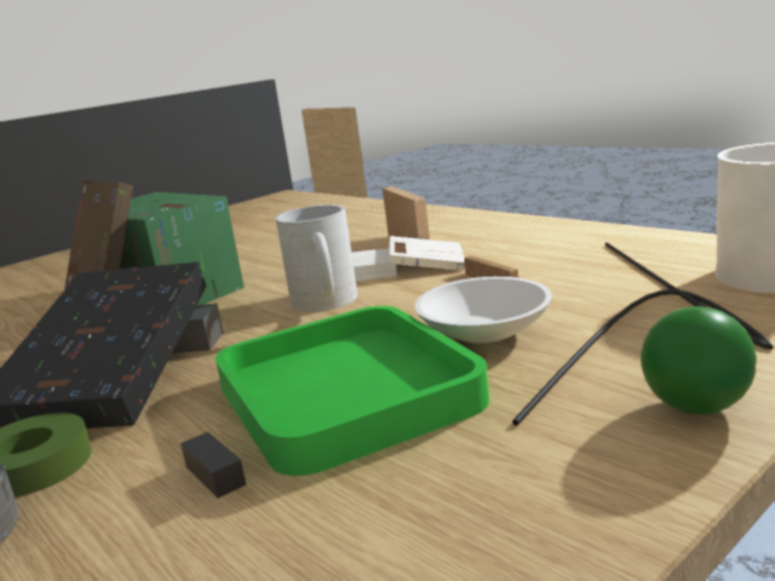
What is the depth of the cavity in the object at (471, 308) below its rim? 0.9 inches
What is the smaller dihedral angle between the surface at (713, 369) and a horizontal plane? 75 deg
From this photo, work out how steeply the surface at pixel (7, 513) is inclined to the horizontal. 90 deg
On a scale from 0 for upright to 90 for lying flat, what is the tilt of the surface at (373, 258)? 89 deg
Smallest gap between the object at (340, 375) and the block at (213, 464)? 0.7 inches
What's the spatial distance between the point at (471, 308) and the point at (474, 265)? 4.4 inches
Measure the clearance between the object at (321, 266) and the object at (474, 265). 4.3 inches
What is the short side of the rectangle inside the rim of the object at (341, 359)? 5.3 inches
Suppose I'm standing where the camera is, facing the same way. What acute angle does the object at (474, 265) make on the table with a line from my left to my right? 59 deg
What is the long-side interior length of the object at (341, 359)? 6.1 inches
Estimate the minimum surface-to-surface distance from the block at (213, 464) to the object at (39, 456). 2.8 inches
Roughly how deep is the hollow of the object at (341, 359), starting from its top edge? 0.7 inches
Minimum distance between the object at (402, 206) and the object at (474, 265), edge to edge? 3.7 inches
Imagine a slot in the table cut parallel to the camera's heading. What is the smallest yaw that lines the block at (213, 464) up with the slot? 34 deg
